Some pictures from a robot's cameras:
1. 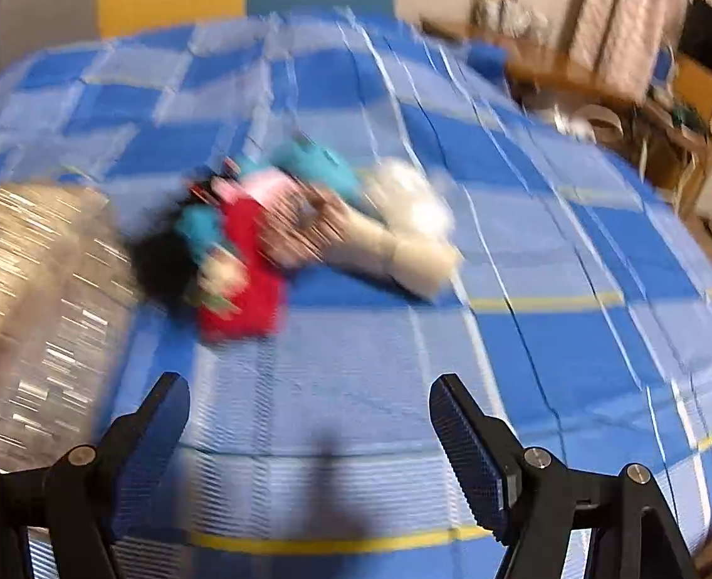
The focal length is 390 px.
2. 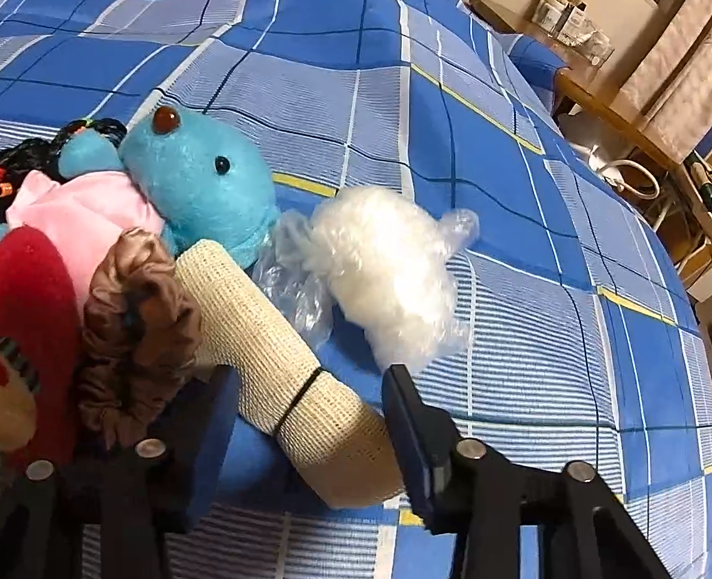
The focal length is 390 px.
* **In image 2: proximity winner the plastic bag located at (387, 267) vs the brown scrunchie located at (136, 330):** brown scrunchie
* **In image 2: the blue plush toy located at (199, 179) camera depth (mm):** 123
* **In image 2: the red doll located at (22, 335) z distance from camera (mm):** 82
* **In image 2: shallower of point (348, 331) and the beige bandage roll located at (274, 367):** beige bandage roll located at (274, 367)
